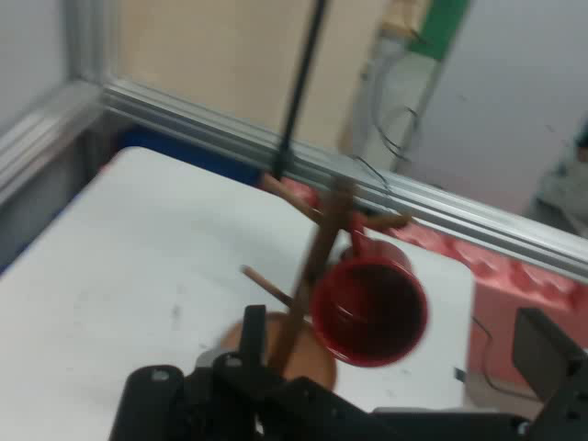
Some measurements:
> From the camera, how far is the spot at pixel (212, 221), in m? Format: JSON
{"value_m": 0.833}
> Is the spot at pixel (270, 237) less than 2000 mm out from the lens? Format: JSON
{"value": true}
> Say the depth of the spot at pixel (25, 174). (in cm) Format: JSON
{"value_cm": 82.2}
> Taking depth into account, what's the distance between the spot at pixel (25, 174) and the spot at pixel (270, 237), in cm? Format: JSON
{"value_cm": 37.1}
